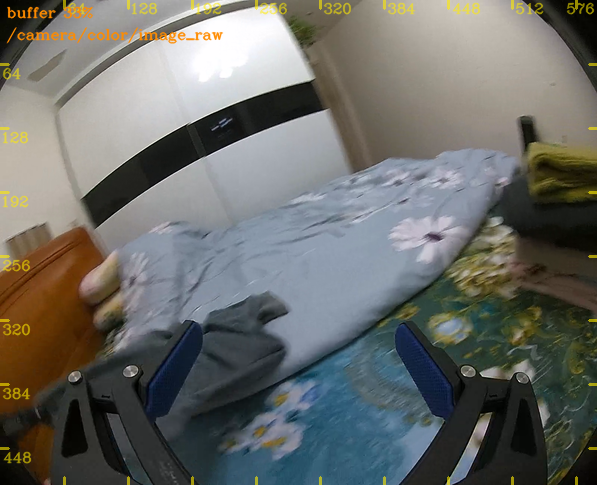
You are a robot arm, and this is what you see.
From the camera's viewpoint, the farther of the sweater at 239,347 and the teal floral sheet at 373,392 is the sweater.
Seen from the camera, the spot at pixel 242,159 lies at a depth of 1.43 m.
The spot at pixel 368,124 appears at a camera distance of 2.57 m.
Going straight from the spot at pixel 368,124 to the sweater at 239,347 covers 3.08 m.
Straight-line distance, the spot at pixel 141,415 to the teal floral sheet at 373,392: 0.36 m.
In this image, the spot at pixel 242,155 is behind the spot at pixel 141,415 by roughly 1.38 m.
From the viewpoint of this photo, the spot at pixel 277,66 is 1.28 m away.
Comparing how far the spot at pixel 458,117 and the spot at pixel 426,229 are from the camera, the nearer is the spot at pixel 426,229.
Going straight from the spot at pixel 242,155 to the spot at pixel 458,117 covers 1.93 m.
